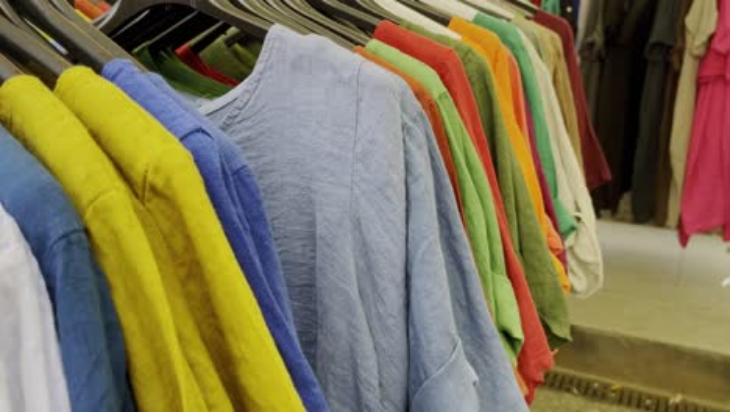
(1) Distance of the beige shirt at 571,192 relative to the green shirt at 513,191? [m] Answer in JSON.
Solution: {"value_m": 0.43}
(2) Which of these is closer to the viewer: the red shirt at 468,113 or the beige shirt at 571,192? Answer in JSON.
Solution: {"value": "red shirt"}
